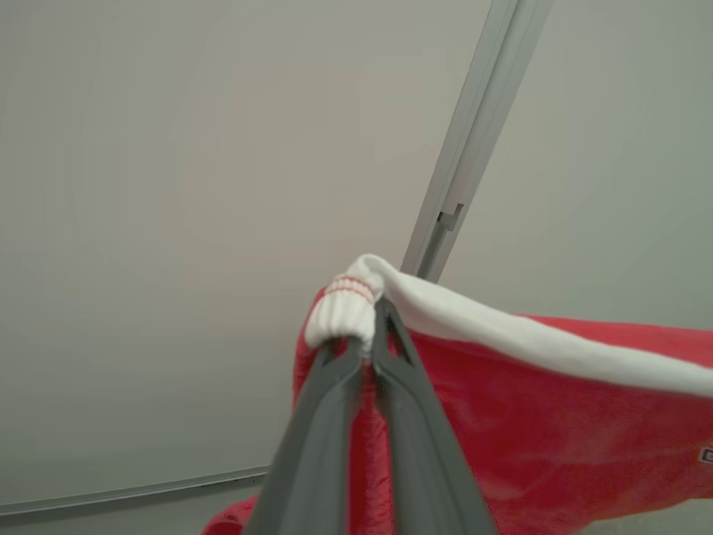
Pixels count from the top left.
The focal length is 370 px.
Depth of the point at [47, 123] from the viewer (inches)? Around 9.4 in.
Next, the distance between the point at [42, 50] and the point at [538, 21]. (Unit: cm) Around 38.5 cm.
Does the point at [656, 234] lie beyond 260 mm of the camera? Yes.
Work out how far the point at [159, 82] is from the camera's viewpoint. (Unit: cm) Around 24.7 cm.
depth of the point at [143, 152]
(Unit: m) Around 0.266 m.
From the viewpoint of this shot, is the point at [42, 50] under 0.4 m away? Yes.
